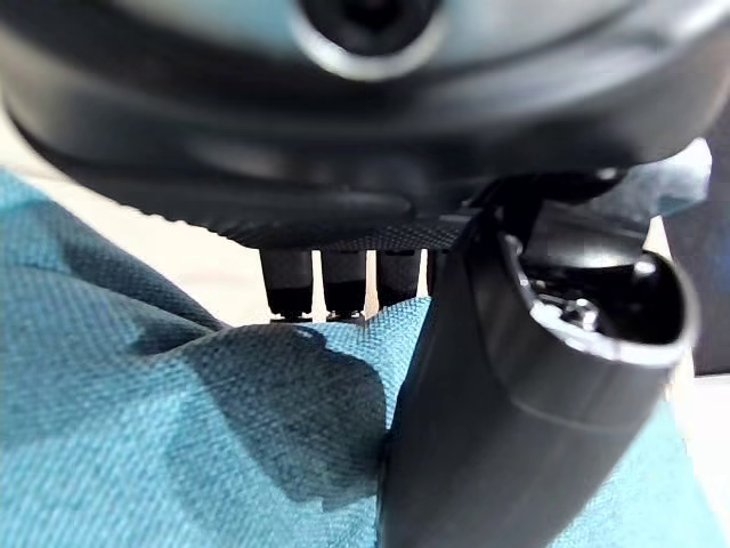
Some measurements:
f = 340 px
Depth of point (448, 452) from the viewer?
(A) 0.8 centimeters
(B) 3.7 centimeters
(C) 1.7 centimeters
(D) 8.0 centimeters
D
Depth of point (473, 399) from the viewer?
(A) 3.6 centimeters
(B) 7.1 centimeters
B
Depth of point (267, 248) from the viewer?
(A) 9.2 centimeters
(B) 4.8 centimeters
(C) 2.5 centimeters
A
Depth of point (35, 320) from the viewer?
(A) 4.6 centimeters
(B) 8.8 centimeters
B
